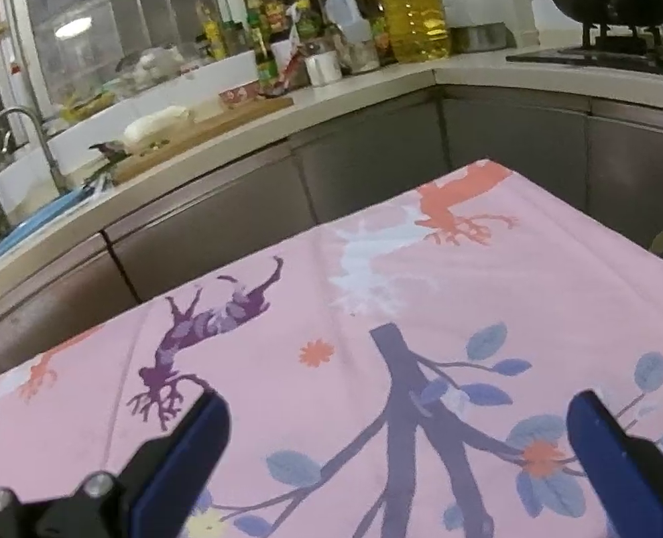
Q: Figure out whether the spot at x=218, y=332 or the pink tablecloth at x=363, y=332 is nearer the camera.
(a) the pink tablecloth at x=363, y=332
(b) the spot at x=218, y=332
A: (a) the pink tablecloth at x=363, y=332
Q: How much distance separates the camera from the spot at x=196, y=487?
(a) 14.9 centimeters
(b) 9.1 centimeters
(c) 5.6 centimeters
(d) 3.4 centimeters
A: (b) 9.1 centimeters
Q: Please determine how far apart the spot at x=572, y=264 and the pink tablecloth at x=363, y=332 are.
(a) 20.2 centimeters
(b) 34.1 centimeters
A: (a) 20.2 centimeters
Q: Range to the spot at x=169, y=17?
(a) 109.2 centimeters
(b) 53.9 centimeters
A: (a) 109.2 centimeters
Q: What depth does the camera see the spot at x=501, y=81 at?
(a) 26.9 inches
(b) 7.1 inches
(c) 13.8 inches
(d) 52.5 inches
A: (a) 26.9 inches
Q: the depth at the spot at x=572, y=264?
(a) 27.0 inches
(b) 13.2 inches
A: (b) 13.2 inches
